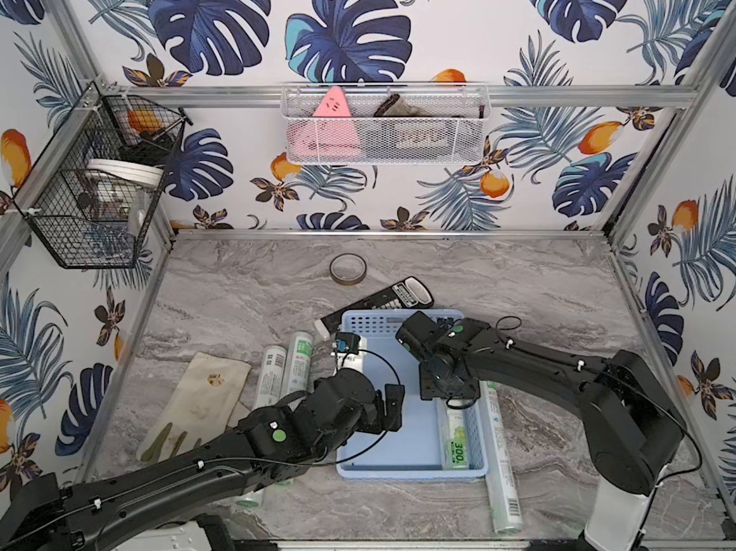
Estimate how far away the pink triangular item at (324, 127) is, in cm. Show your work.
Real span: about 12.2 cm
Edge pixels: (324, 94), (324, 160)
Span in the image = 160 - 94 = 66 px
Focal length: about 470 px
Distance = focal length * real span / span in the image = 470 * 12.2 / 66 = 86.9 cm
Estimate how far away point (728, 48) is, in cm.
86.1
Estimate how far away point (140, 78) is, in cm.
94.6
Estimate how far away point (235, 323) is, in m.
1.064
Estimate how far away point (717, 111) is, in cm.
93.0
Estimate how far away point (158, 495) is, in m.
0.462
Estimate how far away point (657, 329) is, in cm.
111.1
